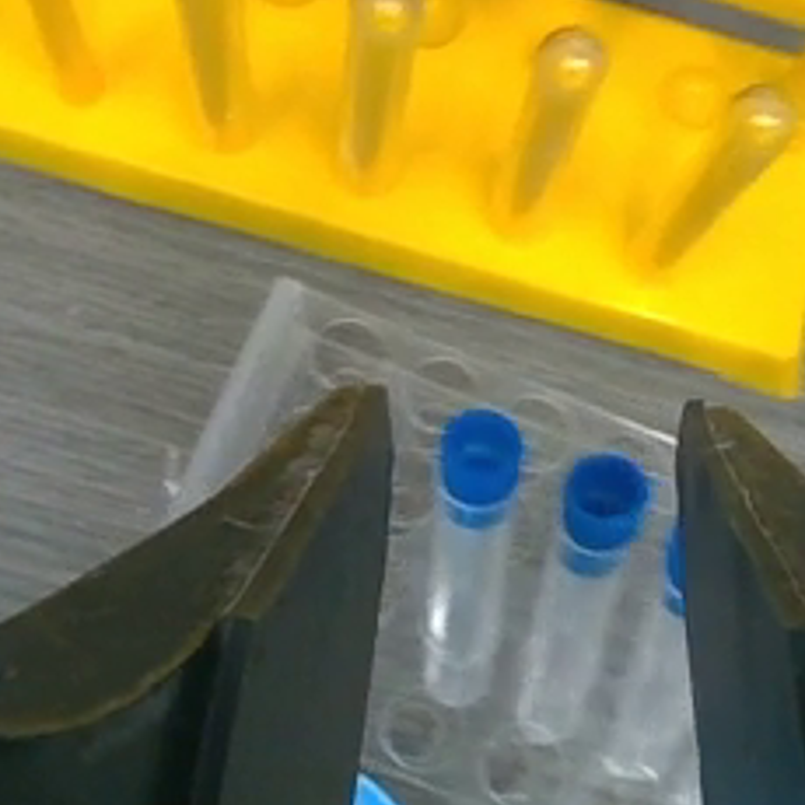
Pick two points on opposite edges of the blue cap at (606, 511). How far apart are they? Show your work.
Physical size ≈ 1.8 cm
Endpoints: (603, 573), (609, 454)
Apparent size = sqrt((609 - 603)^2 + (573 - 454)^2) = 119 px
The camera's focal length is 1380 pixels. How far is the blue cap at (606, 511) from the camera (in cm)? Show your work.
Distance from the camera = focal length * physical size / apparent size = 1380 * 1.8 / 119 = 20.9 cm
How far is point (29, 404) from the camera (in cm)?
27.7
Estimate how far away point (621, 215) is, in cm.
29.6
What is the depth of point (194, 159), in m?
0.285
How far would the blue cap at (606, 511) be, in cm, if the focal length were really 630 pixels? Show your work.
Distance from the camera = focal length * physical size / apparent size = 630 * 1.8 / 119 = 9.5 cm
